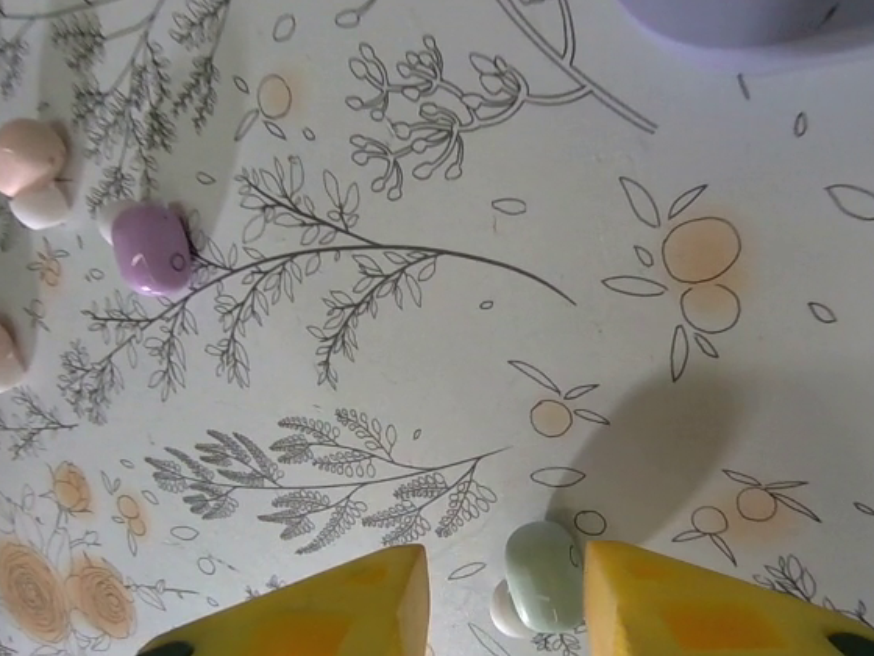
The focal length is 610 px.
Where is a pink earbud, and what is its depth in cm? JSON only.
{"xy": [27, 161], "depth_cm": 14.9}
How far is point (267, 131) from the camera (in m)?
0.13
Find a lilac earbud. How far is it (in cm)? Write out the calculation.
Pixel: (152, 247)
Edge pixels: (130, 202), (173, 294)
Size in pixels = sqrt((173 - 130)^2 + (294 - 202)^2) = 102 px
True size: about 2.4 cm
Depth = focal length * true size / size in pixels = 610 * 2.4 / 102 = 14.4 cm
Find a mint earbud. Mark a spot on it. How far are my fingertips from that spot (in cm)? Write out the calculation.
Where the fingertips would meet: pixel (507, 572), depth: about 9.3 cm
Mint earbud: pixel (542, 575), depth: about 11.8 cm
Forward = object depth - fingertip depth = 11.8 - 9.3 = 2.5 cm
Right of the fingertips: about 0.7 cm
Down from the fingertips: about 1.0 cm
Distance = sqrt(forward^2 + right^2 + down^2) = sqrt(2.5^2 + 0.7^2 + 1.0^2) = 2.8 cm
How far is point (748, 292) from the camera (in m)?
0.10
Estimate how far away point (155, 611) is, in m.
0.19
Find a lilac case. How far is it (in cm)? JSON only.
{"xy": [776, 5], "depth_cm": 7.0}
